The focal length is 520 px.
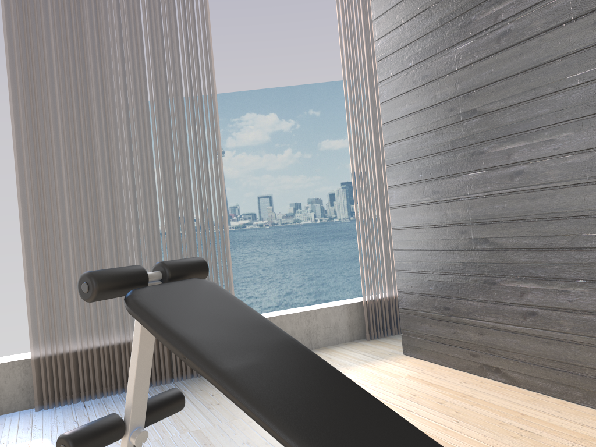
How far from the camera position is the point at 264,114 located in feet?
107

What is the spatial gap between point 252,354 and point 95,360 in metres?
1.81

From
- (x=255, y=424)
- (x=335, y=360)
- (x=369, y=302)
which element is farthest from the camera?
(x=369, y=302)

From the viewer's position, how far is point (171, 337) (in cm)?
125

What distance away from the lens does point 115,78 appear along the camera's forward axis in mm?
2880

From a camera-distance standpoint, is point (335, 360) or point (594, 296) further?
point (335, 360)

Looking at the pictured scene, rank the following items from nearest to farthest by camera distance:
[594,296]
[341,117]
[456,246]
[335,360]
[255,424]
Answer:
[594,296]
[255,424]
[456,246]
[335,360]
[341,117]

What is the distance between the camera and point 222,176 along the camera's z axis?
3145 mm

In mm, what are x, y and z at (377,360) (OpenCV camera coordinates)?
(465, 803, 3023)

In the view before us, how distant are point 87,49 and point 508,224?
2.37 m

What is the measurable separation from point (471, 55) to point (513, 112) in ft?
1.24

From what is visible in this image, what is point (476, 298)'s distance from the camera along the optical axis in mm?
2542

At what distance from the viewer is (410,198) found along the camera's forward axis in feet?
9.61

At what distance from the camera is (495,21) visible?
2.31 metres

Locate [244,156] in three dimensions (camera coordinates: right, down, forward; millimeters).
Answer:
(-3402, -4211, 32616)

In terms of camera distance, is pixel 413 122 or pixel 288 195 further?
pixel 288 195

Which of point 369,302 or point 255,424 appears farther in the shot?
point 369,302

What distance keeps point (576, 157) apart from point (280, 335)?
1.40 metres

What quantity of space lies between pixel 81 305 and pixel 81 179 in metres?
0.68

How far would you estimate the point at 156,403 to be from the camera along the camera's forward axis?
168 centimetres

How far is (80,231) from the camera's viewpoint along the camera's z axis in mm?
2766

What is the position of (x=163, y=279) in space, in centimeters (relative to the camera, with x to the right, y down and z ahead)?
(-40, 17, 155)

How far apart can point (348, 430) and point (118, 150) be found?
225cm
